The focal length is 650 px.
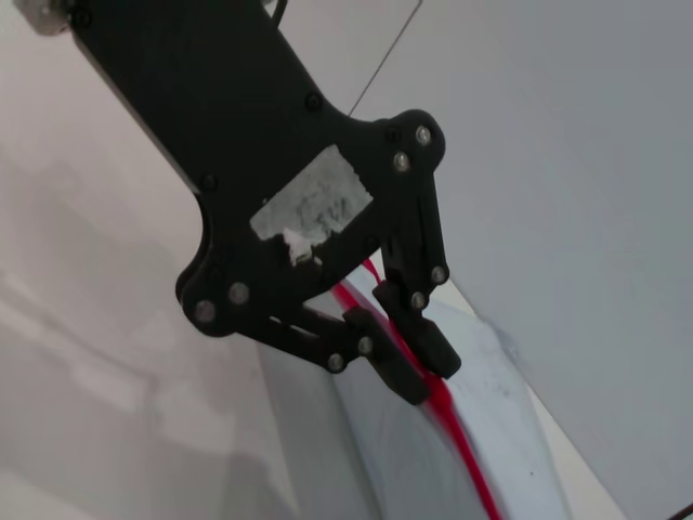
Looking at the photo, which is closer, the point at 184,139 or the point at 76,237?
the point at 184,139

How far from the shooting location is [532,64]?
451 mm

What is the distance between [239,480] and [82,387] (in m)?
0.072

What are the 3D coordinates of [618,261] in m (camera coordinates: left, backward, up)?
(-0.163, -0.407, 0.000)

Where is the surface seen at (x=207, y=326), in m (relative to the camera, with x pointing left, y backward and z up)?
(0.032, -0.145, -0.014)

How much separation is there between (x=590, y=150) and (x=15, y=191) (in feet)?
1.083

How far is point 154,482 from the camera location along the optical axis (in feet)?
0.808

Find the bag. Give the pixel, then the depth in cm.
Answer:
(400, 467), 32.1 cm

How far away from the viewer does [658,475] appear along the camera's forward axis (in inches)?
15.39

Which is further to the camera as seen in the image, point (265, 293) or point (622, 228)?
point (622, 228)

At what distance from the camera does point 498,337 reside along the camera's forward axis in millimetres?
475

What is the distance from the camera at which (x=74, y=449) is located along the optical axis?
23.9cm

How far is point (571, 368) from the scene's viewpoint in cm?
43.3

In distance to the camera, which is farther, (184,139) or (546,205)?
(546,205)

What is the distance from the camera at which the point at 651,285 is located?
15.45 inches

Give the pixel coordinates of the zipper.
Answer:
(465, 456)

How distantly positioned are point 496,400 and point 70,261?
26.2cm

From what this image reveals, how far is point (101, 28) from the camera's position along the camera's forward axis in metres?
0.119

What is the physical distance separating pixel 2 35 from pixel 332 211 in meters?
0.359
